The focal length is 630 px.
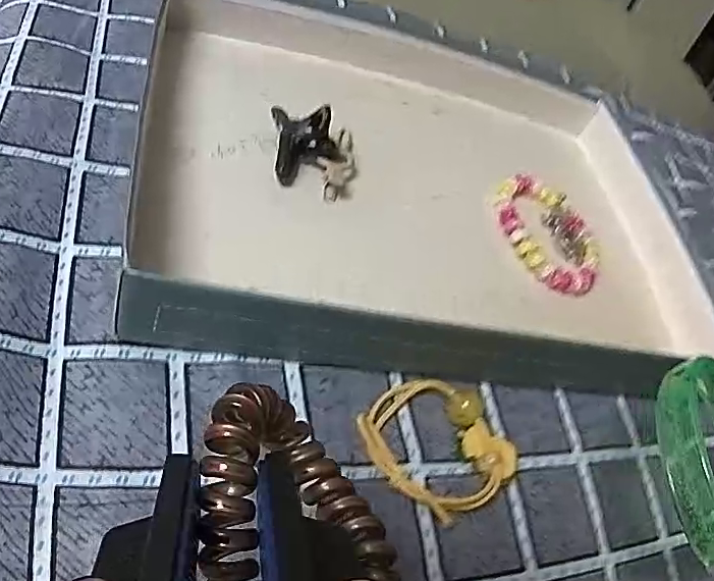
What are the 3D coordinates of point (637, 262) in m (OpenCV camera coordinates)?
(0.167, -0.017, 0.347)

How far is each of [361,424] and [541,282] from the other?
0.130 metres

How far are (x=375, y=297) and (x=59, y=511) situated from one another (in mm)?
139

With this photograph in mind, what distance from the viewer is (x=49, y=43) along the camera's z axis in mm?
264

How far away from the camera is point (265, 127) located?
28.2 cm

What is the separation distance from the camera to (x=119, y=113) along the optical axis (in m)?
0.257

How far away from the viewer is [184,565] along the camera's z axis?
0.260 feet

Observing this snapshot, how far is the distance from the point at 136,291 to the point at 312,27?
0.220 m

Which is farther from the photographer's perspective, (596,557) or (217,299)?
(596,557)

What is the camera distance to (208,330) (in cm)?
19.0

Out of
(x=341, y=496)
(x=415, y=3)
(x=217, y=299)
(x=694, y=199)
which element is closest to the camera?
(x=341, y=496)

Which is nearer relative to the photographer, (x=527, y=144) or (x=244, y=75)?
(x=244, y=75)

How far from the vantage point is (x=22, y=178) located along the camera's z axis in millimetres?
211

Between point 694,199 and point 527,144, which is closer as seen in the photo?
point 527,144

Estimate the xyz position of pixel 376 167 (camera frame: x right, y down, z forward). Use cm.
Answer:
(1.0, -5.7, 29.3)

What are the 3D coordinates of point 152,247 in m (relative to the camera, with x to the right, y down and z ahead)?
(-0.072, -0.016, 0.215)

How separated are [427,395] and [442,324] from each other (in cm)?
3.7

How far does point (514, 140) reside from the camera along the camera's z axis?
0.373 meters

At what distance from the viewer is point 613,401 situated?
26.7cm

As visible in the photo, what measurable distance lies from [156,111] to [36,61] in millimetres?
66

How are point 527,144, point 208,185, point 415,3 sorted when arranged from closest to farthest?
1. point 208,185
2. point 527,144
3. point 415,3

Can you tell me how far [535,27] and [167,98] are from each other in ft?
2.293

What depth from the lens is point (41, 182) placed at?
21.5 cm
